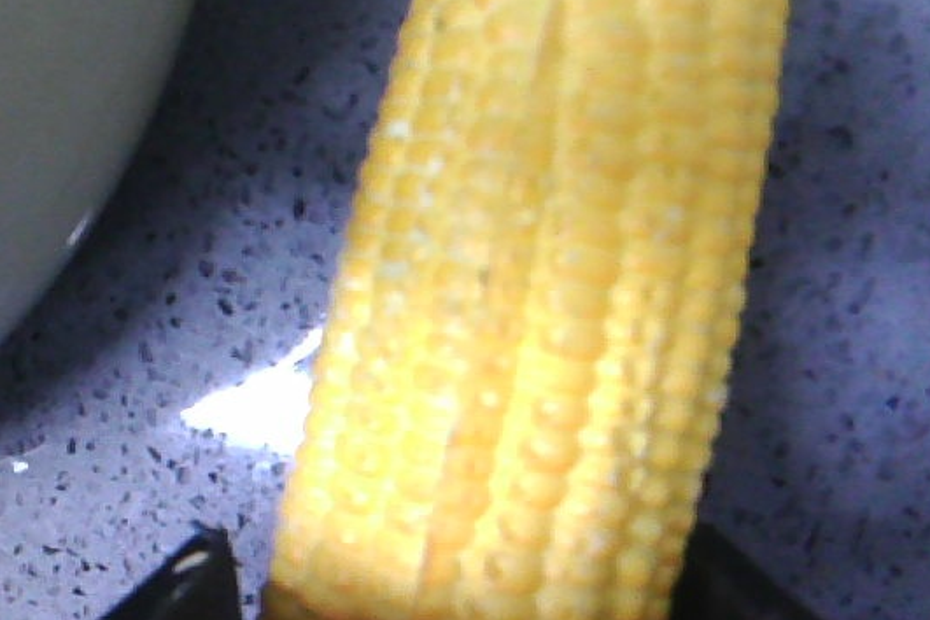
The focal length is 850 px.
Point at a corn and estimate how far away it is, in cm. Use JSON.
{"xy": [535, 326], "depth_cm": 8.8}
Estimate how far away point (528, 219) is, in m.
0.088
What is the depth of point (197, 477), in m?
0.144
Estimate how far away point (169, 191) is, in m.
0.143
